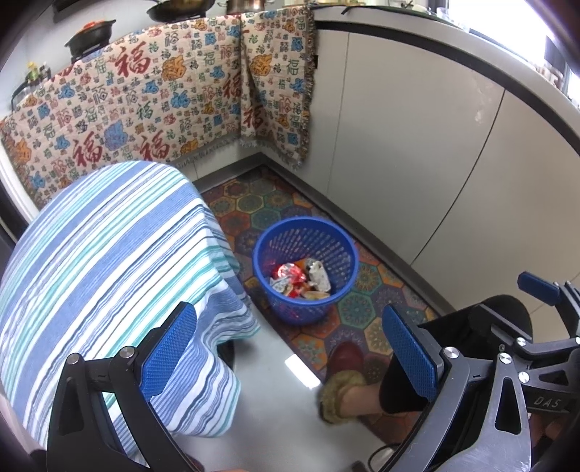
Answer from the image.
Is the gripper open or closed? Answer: The gripper is open.
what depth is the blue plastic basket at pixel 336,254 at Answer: Approximately 59.0 centimeters.
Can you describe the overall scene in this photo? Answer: The view looks down into an indoor space with a cloth-covered surface on the left and pale curved panels on the right. A container with a few items in it sits on a patterned floor in the middle. Black gripper parts with blue pads are visible along the bottom, and part of a person's leg and shoe can be seen at the lower right.
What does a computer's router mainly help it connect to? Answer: A network or the internet
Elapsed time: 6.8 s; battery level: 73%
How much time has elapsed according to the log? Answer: 6.8 s
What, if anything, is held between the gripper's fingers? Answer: Nothing
